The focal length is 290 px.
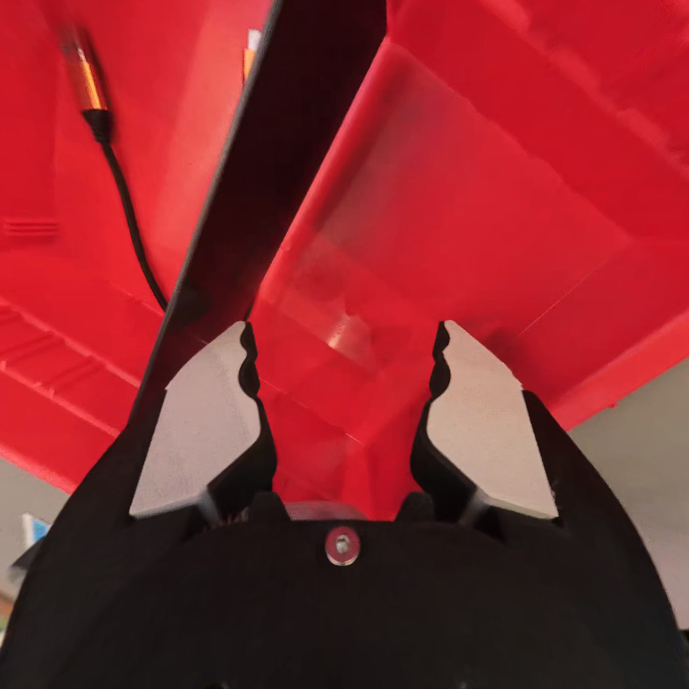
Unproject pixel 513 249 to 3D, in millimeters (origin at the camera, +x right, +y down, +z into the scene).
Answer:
(80, -45, 137)

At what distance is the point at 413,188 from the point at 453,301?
0.195ft

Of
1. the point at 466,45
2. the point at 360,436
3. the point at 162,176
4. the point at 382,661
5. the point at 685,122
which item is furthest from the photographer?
the point at 360,436

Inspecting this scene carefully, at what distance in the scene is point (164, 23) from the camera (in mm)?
125

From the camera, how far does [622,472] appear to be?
18.0cm

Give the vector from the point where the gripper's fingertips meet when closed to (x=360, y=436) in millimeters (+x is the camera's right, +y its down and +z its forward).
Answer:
(12, 77, 66)

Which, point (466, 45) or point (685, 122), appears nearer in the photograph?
point (685, 122)

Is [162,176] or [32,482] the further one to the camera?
[32,482]

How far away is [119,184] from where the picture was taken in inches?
6.14

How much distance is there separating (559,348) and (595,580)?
10.3 cm

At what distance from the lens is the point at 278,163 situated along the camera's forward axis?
9.8 centimetres

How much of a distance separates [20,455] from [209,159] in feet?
0.503

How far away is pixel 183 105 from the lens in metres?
0.137

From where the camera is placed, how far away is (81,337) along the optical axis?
0.157 meters

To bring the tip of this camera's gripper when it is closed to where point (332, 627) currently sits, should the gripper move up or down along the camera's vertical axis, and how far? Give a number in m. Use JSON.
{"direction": "down", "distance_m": 0.051}

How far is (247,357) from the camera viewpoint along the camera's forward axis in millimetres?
99

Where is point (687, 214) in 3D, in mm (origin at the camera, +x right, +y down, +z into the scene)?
(110, -42, 93)

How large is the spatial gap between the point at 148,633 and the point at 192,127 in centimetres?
18.3

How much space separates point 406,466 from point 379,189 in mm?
152

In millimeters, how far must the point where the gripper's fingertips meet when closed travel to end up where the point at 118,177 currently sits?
145

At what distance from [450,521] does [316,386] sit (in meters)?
0.136

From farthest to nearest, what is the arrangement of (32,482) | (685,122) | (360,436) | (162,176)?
(32,482) > (360,436) > (162,176) > (685,122)

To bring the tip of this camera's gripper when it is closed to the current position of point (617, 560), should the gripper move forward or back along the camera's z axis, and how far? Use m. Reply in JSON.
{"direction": "back", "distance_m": 0.092}

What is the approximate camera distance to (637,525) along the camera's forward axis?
0.644 ft

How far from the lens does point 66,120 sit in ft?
0.496

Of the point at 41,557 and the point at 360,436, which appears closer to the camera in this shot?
the point at 41,557

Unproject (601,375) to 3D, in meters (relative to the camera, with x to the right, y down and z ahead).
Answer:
(0.096, 0.012, 0.108)
